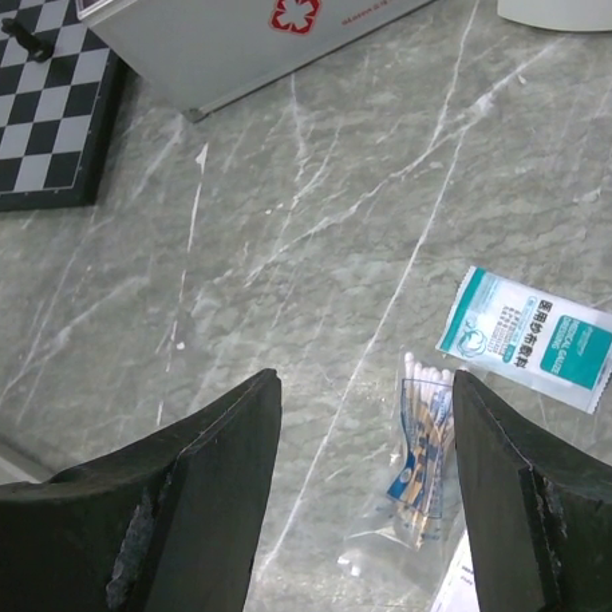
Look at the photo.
Operator: How far apart are the fingertips and the white box located at (205, 52)?
[1] 34.9 centimeters
[2] 24.9 centimeters
Robot: 1
Operator: how far left-right is the white soft packet located at (548, 342) relative to the hand
[1] 10.2 centimeters to the left
[2] 10.2 centimeters to the right
Robot: 2
Operator: how far away is the white soft packet located at (548, 342) from the camera in this shot
[1] 64.9 centimeters
[2] 15.0 centimeters
[3] 31.2 centimeters
Robot: 3
